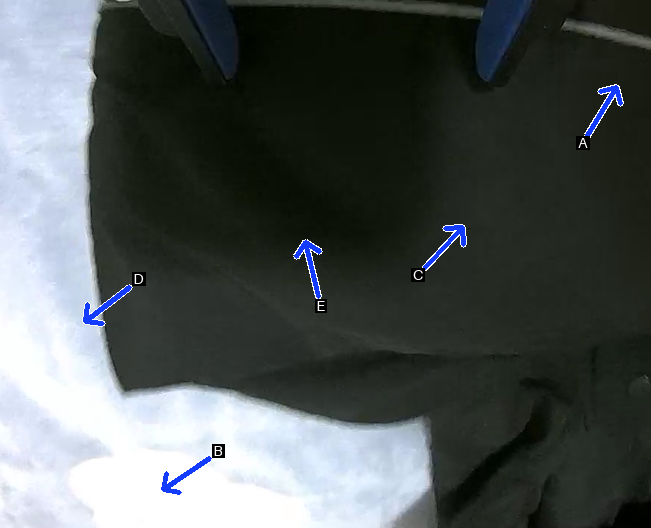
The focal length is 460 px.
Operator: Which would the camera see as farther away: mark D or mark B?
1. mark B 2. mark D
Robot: 1.
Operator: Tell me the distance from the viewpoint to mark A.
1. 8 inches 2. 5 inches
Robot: 2.
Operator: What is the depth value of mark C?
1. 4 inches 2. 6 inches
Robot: 2.
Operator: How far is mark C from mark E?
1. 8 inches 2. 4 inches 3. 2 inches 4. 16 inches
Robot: 3.
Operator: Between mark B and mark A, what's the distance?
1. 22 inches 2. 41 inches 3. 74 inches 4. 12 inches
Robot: 4.
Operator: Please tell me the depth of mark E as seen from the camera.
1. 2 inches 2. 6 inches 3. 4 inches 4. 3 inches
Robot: 2.
